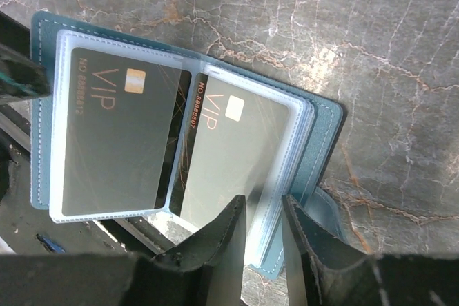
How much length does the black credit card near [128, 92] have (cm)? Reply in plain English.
Around 7.8 centimetres long.

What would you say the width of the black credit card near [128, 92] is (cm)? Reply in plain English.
The black credit card near [128, 92]: about 5.1 centimetres.

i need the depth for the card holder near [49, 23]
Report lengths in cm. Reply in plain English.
Estimated at 11.8 centimetres.

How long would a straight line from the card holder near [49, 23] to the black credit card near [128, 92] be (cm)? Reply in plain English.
My estimate is 3.8 centimetres.

